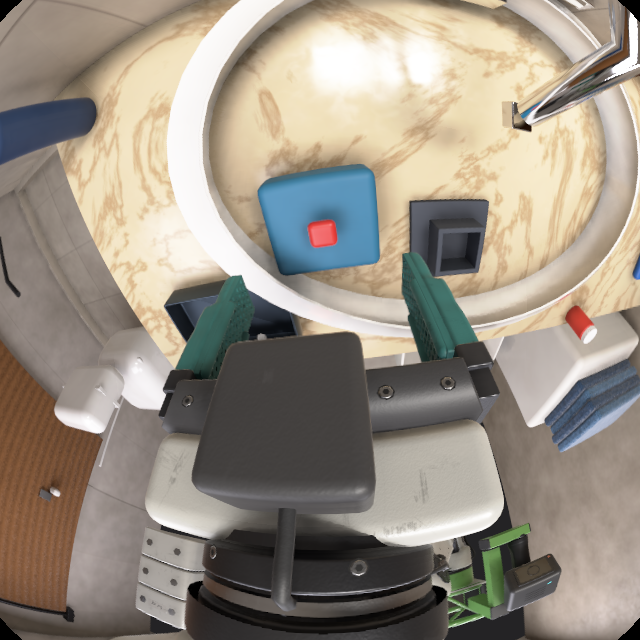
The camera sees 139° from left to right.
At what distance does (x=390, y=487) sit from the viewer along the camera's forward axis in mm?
48

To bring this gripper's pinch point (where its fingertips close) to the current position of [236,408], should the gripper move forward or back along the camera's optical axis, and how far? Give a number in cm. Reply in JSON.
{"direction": "back", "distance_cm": 11.1}

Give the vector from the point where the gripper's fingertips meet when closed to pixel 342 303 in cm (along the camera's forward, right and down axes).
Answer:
(25.4, 3.3, -0.3)

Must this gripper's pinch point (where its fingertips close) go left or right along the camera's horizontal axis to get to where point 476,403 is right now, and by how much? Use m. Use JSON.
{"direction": "right", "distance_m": 0.039}

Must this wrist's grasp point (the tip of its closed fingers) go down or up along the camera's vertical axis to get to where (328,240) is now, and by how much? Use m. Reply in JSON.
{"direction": "up", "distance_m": 0.066}

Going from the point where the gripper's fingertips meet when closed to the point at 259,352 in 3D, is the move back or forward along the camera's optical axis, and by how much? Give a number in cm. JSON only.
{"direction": "back", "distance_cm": 10.1}

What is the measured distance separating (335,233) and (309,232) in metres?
0.029

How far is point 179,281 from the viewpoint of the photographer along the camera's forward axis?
418 mm

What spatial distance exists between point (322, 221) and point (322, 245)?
28 mm

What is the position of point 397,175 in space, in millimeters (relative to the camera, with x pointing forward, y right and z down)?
(309, 105, -195)

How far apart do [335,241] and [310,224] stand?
34 mm

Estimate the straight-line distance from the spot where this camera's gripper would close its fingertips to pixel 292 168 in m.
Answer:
0.233

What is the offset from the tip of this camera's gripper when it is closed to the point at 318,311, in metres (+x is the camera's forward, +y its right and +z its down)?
(0.187, -0.004, 0.012)

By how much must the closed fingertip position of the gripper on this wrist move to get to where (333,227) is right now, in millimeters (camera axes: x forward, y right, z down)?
(121, 13, -79)

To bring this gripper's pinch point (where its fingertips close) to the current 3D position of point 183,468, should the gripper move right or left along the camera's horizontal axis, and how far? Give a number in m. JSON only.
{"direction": "left", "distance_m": 0.038}

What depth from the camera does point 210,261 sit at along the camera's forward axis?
1.296ft

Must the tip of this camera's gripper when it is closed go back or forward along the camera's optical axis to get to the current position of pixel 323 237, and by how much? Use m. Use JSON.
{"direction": "forward", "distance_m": 0.128}

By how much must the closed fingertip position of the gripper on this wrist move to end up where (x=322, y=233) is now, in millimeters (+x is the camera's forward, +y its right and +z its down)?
(124, 1, -73)

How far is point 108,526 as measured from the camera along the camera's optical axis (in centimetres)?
119.9

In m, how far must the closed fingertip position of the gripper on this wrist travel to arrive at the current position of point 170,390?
0.103
